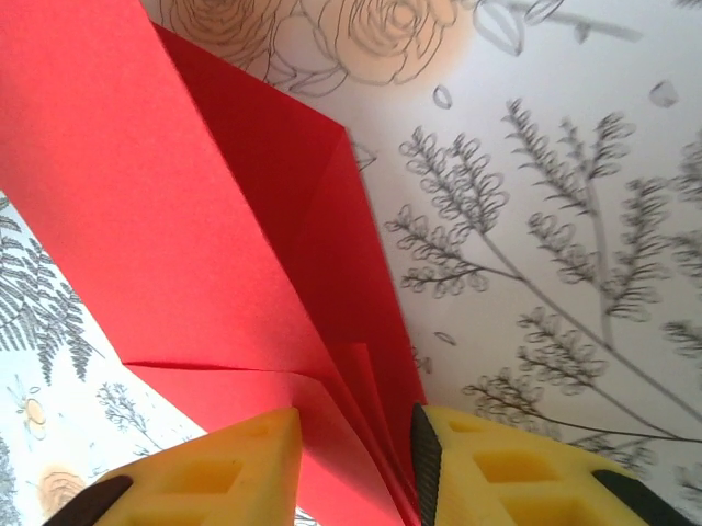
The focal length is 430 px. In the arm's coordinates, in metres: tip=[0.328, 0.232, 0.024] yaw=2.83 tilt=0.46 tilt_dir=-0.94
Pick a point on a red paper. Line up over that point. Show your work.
Red paper: at (242, 289)
Going straight down, the gripper lands at: (359, 425)
Error right in the picture ~ -0.022 m
Error up in the picture ~ 0.031 m
Picture right, in the arm's axes = (cos(yaw), sin(yaw)) = (cos(2.83), sin(2.83)) = (-0.952, 0.307)
Picture up, in the arm's axes = (-sin(yaw), cos(yaw)) = (-0.307, -0.952)
Move = error right * picture right + error up * picture up = -0.022 * (-0.952, 0.307) + 0.031 * (-0.307, -0.952) = (0.011, -0.036) m
Goal = tip + move = (0.328, 0.232) + (0.011, -0.036) = (0.339, 0.196) m
Length of the move = sqrt(0.011**2 + (-0.036)**2) = 0.038 m
Lined up before moving (within 0.02 m)? 0.038 >= 0.02, so no
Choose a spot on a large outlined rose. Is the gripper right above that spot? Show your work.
Large outlined rose: at (381, 43)
Going straight down, the gripper lands at: (359, 425)
Error right in the picture ~ 0.002 m
Error up in the picture ~ 0.081 m
Picture right, in the arm's axes = (cos(yaw), sin(yaw)) = (cos(2.83), sin(2.83)) = (-0.952, 0.307)
Picture up, in the arm's axes = (-sin(yaw), cos(yaw)) = (-0.307, -0.952)
Move = error right * picture right + error up * picture up = 0.002 * (-0.952, 0.307) + 0.081 * (-0.307, -0.952) = (-0.027, -0.076) m
Goal = tip + move = (0.328, 0.232) + (-0.027, -0.076) = (0.301, 0.156) m
Length of the move = sqrt((-0.027)**2 + (-0.076)**2) = 0.081 m
Lined up (within 0.02 m)? 0.081 >= 0.02, so no
